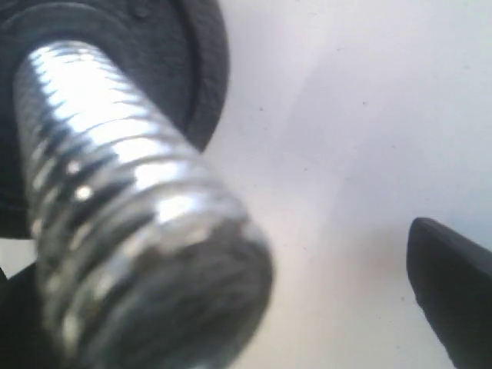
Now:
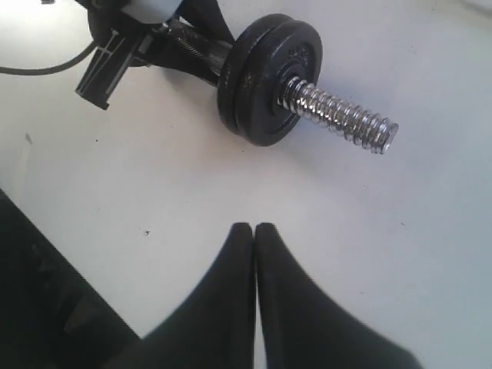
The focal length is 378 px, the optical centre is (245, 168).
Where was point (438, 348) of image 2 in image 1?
out of view
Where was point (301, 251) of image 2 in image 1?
out of view
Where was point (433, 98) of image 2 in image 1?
out of view
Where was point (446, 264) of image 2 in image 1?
out of view
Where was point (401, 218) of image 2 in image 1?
out of view
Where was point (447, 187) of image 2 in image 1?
out of view
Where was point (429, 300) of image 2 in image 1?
out of view
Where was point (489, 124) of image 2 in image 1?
out of view
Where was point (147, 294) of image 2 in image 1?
out of view
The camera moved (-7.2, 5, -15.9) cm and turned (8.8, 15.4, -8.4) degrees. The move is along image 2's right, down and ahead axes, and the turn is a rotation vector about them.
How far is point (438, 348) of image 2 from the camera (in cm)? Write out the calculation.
In image 1: out of view, so can't triangulate
Depth ~ 25.4 cm
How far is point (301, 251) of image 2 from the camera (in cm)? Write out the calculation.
In image 1: out of view, so can't triangulate
Depth ~ 30.1 cm
